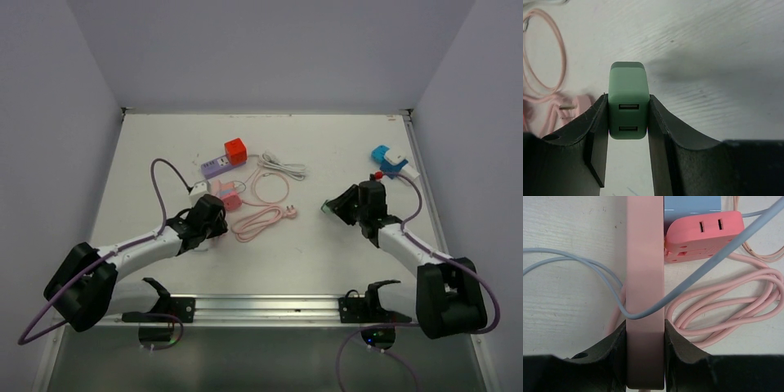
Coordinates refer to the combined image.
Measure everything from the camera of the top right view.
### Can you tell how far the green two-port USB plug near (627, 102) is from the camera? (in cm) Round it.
13 centimeters.

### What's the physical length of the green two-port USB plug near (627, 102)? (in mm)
54 millimeters.

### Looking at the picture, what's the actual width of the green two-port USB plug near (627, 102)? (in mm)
26 millimeters.

